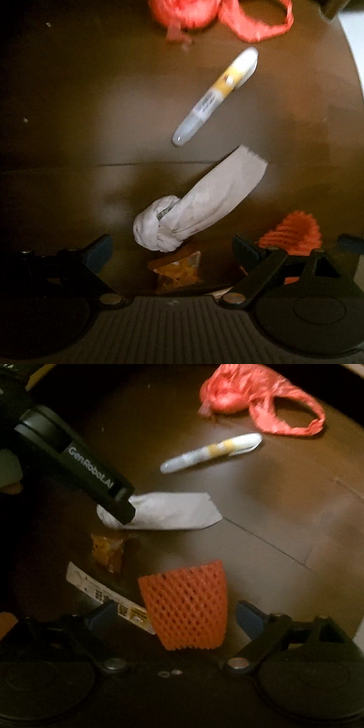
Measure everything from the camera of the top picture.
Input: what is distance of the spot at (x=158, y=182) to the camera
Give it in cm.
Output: approximately 18 cm
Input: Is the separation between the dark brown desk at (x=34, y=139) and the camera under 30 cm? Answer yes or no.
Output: yes
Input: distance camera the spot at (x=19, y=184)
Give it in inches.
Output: approximately 6 in
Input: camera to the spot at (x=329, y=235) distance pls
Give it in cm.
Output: approximately 22 cm
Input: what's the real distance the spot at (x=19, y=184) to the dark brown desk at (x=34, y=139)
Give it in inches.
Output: approximately 2 in
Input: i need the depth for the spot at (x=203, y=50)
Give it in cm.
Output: approximately 17 cm
